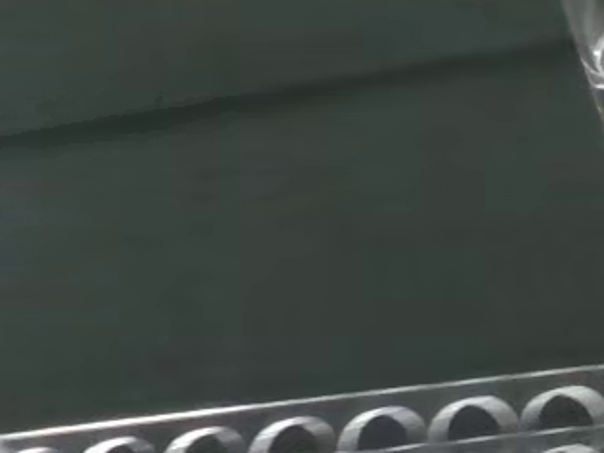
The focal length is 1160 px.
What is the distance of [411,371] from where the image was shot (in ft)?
1.282

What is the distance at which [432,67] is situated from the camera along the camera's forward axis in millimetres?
472

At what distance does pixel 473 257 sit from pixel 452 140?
5.6 centimetres

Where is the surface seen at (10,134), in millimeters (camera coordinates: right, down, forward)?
(-123, -39, 504)

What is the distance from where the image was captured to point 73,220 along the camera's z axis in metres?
0.466

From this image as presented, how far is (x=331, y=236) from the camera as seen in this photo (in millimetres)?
434

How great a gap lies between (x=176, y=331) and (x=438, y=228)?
10.2cm

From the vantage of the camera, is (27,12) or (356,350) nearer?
(356,350)

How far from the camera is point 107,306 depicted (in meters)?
0.438

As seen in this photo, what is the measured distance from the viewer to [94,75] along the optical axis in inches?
20.22

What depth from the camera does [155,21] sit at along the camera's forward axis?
1.711ft

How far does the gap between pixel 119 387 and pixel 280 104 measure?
13.5cm

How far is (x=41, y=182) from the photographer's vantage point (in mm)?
483

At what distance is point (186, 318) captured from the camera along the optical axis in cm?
42.7

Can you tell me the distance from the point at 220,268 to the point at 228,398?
0.055 m

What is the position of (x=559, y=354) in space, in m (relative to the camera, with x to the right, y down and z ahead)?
(0.084, 0.042, 0.378)

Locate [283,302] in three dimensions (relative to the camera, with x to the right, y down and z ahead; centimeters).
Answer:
(-0.6, 2.8, 42.1)

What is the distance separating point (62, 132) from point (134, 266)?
3.30 inches
